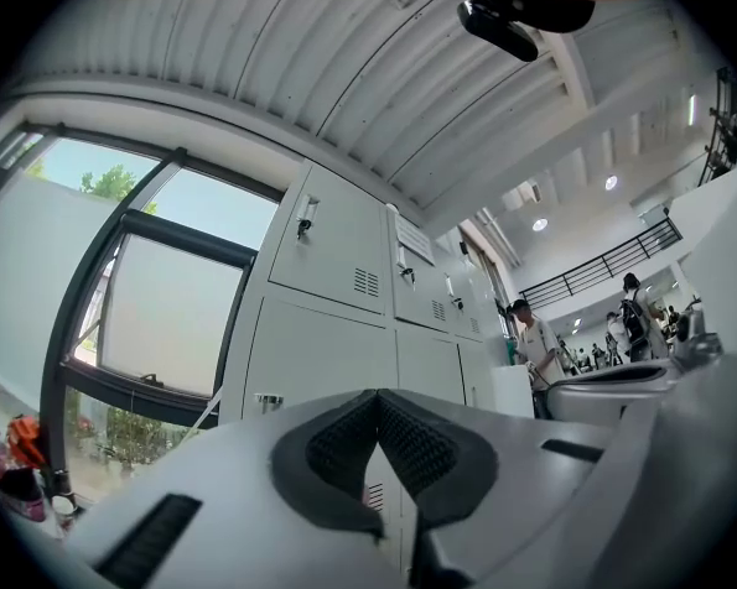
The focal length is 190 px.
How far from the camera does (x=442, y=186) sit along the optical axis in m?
1.546

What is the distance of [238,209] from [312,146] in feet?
2.198

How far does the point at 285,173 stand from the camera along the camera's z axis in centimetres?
115.3

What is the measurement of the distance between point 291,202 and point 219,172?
1.285m

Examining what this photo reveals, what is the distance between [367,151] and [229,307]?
1482 mm

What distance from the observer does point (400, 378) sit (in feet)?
1.234

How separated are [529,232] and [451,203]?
559.0cm

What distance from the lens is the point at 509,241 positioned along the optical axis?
5059mm

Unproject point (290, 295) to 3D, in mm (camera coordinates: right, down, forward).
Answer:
(-134, 1, 310)

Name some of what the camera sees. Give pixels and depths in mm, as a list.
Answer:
- lockers (338, 307): 358 mm

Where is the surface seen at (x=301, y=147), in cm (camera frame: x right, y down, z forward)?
(-47.1, -103.0, 109.1)

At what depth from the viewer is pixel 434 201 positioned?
1.692 m

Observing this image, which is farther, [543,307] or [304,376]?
[543,307]

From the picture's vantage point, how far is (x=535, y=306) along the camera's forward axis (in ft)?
16.316

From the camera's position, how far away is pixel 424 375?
42.3 centimetres

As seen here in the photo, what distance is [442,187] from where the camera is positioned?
5.107 ft

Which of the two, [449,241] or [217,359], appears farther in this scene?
[449,241]
